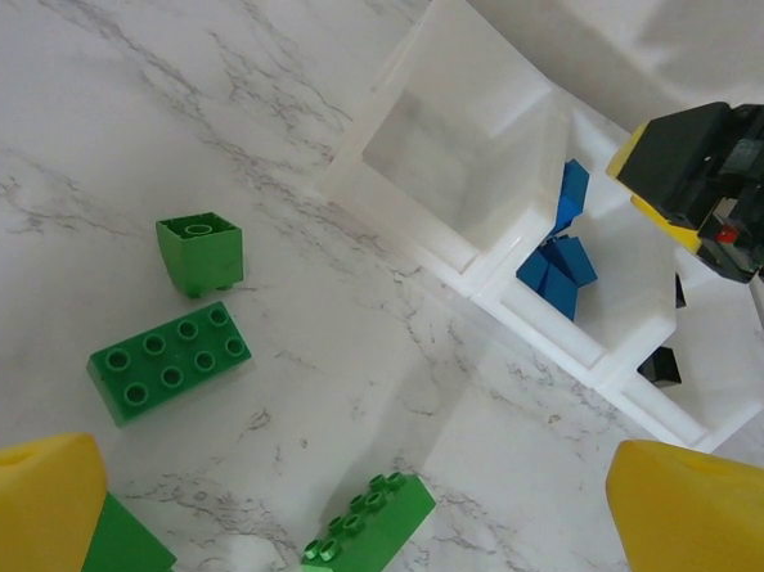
Suppose someone at the camera is told the longer green lego at (127, 566) is leftward of the blue brick at (565, 253). Were they told the truth? -> yes
Numbering them 1 and 2 from the left in this photo, which gets number 1, the longer green lego at (127, 566) or the blue brick at (565, 253)? -> the longer green lego
